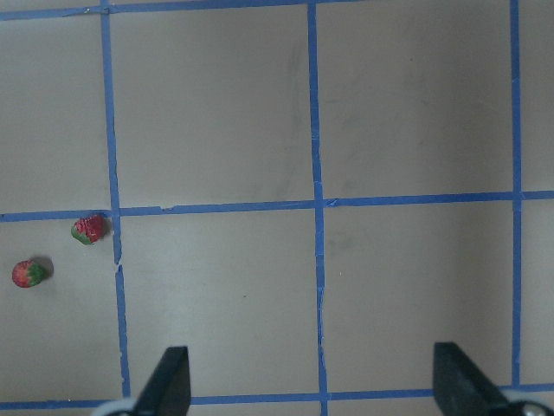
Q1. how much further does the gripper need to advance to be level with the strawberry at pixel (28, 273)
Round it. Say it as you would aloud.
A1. Twenty-nine centimetres

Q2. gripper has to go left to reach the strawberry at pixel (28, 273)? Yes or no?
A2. Yes

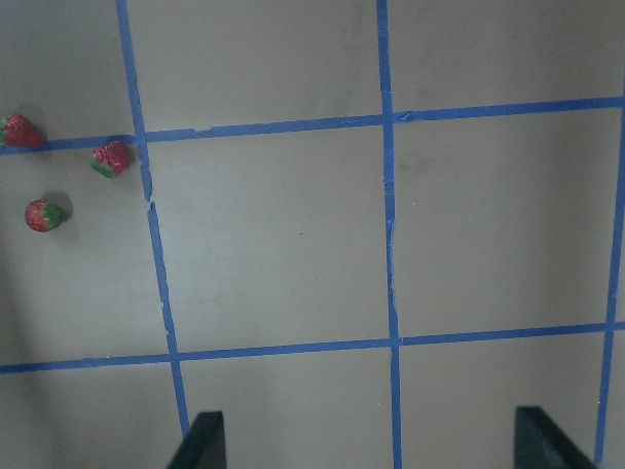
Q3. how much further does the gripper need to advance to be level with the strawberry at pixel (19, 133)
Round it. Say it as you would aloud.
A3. Twenty-nine centimetres

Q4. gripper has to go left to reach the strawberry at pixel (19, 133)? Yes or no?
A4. Yes

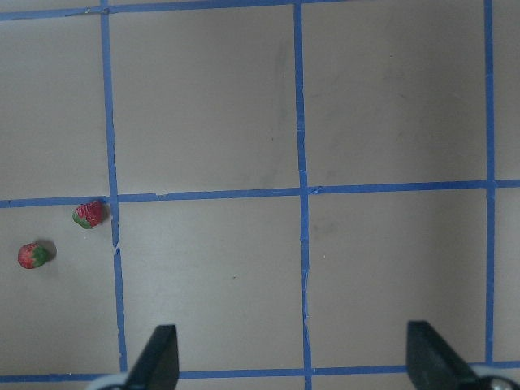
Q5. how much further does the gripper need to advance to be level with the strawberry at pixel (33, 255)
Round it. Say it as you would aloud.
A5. Thirty centimetres

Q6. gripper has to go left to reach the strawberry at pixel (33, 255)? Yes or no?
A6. Yes

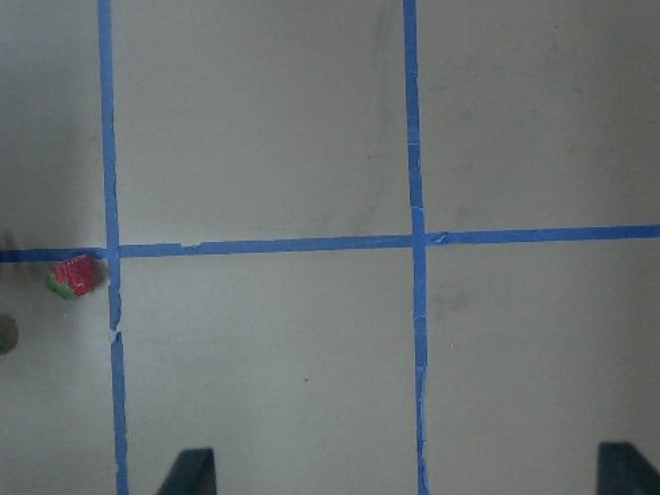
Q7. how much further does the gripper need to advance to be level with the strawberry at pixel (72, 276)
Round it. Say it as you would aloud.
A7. Thirty-one centimetres

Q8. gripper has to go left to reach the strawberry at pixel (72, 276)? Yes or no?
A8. Yes

